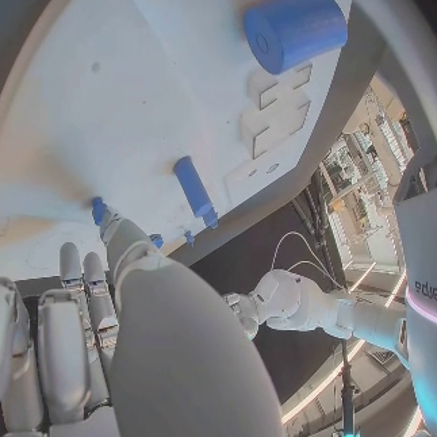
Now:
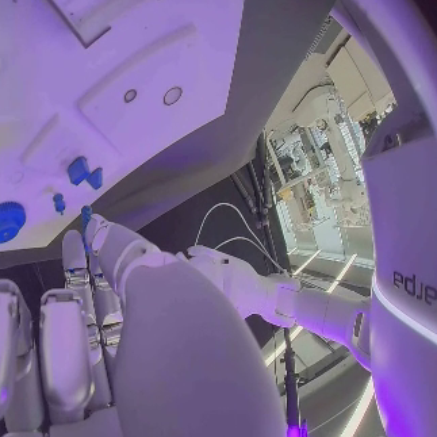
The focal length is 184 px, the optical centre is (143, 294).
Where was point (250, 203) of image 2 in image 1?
[309, 225]
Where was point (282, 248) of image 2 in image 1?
[337, 263]
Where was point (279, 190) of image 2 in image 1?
[330, 201]
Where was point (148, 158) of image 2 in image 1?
[242, 203]
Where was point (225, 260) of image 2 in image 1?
[297, 279]
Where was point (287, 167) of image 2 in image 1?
[336, 176]
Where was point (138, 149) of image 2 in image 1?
[240, 198]
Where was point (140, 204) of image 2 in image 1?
[222, 234]
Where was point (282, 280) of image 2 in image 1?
[340, 296]
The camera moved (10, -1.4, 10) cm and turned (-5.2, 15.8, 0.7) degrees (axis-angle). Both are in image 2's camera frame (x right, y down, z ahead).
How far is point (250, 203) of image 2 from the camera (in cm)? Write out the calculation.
Match in image 1: (309, 225)
Lens distortion: too large to triangulate
Depth by eye ≈ 59.9 cm
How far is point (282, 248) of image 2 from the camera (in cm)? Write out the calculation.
Match in image 1: (337, 263)
Lens distortion: too large to triangulate
Depth by eye ≈ 117.0 cm
